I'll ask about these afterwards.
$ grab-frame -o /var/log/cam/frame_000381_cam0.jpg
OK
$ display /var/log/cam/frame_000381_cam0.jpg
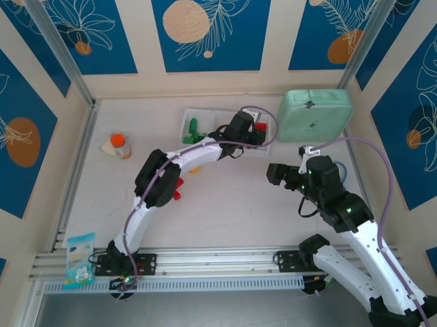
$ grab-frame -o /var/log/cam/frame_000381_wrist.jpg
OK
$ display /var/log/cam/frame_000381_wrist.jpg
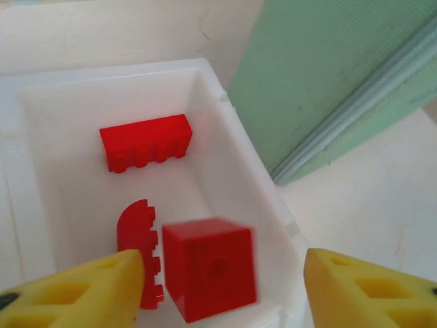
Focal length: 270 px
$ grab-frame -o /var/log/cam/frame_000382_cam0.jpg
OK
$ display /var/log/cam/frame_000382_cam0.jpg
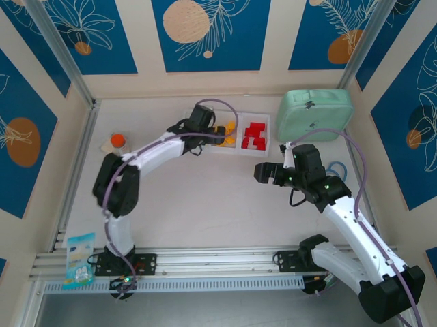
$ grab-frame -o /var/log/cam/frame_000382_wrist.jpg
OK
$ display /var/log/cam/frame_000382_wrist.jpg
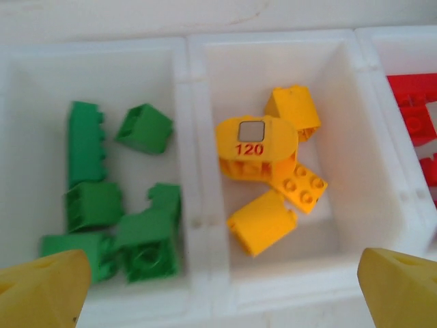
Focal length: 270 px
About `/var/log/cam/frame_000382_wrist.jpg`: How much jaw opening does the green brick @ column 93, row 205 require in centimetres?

Maybe 4.0 cm.

